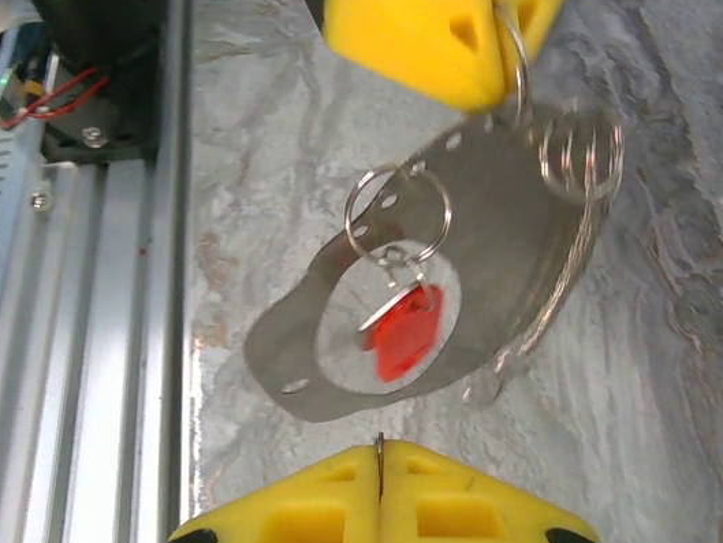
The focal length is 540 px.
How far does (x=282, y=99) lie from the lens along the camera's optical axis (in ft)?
1.176

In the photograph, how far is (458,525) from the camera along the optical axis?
0.072 meters

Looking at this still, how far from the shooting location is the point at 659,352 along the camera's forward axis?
267 mm

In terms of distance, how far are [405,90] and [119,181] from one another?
0.192 metres

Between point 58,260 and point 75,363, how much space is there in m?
0.065

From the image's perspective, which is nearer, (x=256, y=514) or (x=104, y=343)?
(x=256, y=514)

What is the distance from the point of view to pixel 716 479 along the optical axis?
0.778ft

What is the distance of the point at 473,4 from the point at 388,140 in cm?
25.1

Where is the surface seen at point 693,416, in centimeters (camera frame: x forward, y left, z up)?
(25.1, -16.0, -7.0)

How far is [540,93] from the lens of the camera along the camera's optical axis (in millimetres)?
356

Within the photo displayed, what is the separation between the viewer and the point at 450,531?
73mm

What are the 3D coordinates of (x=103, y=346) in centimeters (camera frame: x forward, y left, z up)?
(27.7, 13.3, -3.9)

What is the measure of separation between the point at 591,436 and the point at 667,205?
15.1cm

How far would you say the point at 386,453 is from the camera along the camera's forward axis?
0.086m

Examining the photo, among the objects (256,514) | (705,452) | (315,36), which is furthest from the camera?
(315,36)

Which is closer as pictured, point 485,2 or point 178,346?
point 485,2

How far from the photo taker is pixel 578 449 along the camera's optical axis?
0.245 meters

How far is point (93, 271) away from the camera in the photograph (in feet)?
0.981

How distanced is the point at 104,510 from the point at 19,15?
37.3 centimetres

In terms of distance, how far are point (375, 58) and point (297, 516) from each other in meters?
0.082

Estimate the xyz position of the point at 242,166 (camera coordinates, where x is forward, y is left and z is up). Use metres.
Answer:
(0.331, 0.073, 0.065)

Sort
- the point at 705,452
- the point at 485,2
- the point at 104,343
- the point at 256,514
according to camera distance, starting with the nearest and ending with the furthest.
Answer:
the point at 256,514 < the point at 485,2 < the point at 705,452 < the point at 104,343

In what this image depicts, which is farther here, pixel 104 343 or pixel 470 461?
pixel 104 343
